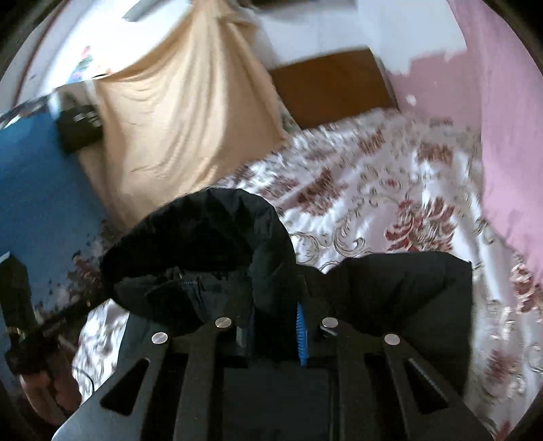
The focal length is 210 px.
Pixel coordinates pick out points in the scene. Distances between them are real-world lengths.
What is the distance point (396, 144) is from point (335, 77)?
799 mm

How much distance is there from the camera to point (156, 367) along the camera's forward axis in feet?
0.159

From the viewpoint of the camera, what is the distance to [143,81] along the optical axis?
3.188ft

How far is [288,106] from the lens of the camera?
1156 mm

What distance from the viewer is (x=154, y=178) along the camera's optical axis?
96.7 centimetres

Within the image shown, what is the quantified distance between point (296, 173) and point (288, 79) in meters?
0.812

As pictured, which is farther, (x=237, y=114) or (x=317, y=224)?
(x=237, y=114)

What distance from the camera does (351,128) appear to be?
0.923m

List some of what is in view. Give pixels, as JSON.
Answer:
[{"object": "shoulder panel", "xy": [407, 299]}, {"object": "blue wall", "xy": [34, 190]}, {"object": "hood", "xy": [204, 237]}]

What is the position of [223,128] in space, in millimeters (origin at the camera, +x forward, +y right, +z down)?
(946, -247, -509)

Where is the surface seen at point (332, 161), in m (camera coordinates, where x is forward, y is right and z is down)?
(0.606, 0.184, -0.211)

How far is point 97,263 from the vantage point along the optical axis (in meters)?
0.828

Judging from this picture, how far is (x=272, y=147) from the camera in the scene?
1198 mm

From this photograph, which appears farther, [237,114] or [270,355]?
[237,114]

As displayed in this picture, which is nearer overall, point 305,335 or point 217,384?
point 217,384

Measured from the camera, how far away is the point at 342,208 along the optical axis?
17.28 inches

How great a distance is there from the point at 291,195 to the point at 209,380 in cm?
52.2

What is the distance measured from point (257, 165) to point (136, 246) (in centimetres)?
91.1
